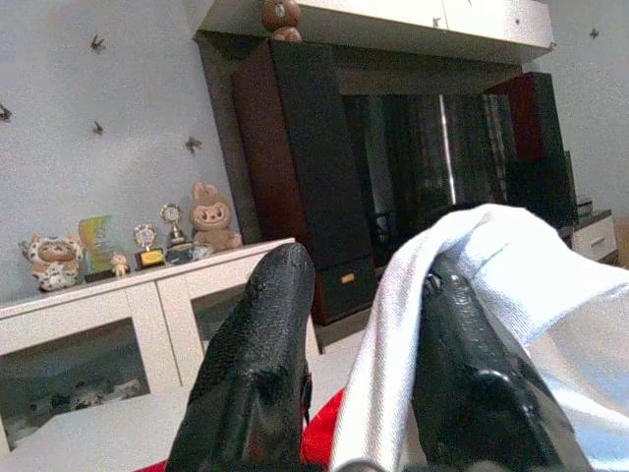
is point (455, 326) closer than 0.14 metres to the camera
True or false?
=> true
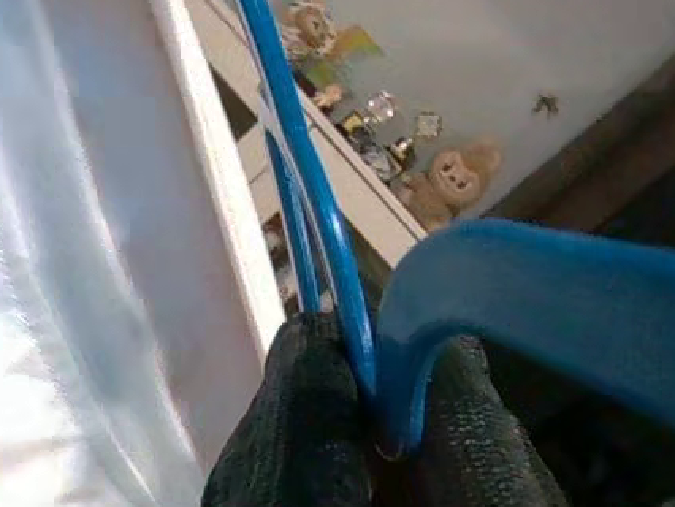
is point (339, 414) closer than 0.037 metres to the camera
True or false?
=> false
